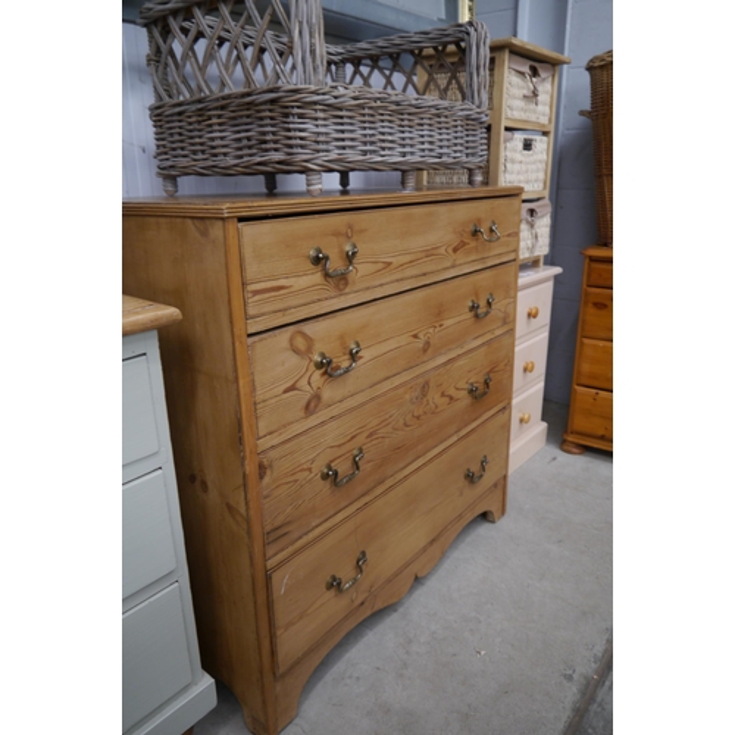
1. Along the camera's optical axis, how much farther is the large wicker basket at 603,141 than the drawer front at 375,253?
Just about 99 cm.
2. Tell me which of the point at 291,437 and the bottom drawer at 381,537 is more distant from the lens.
The bottom drawer at 381,537 is the farther one.
3. Between the point at 352,0 and the point at 409,143, which is further from where the shot was taken?
I'd go with the point at 352,0.
4. Give the depth of the point at 531,225 relative to the camera.
That's 300 cm.
5. Length of the straight line joining the large wicker basket at 603,141 and the bottom drawer at 381,537?
About 162 cm, straight-line.
6. Length of the straight line joining the drawer front at 375,253 and the point at 291,437?
Close to 47 cm.
7. Give the 3D distance separating the point at 531,225 and the point at 409,143.
Estimated: 92 cm.
